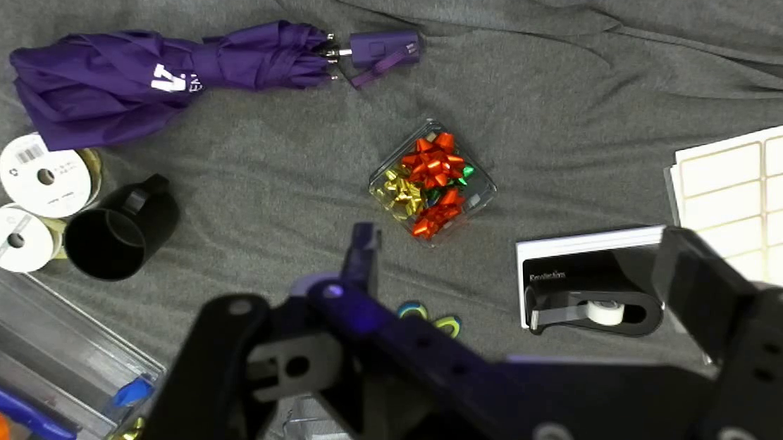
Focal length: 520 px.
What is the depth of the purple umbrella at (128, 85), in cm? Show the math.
Real size: about 30.4 cm
Opposite edges: (19, 97), (328, 64)
Size in pixels = sqrt((328 - 19)^2 + (97 - 64)^2) = 311 px
Distance from the camera = focal length * real size / size in pixels = 520 * 30.4 / 311 = 50.8 cm
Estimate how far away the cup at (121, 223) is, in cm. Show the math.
Real size: about 8.5 cm
Opposite edges: (105, 197), (145, 262)
Size in pixels = sqrt((145 - 105)^2 + (262 - 197)^2) = 76 px
Distance from the camera = focal length * real size / size in pixels = 520 * 8.5 / 76 = 58.2 cm
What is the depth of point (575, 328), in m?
0.707
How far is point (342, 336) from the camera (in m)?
0.103
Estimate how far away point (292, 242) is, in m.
0.651
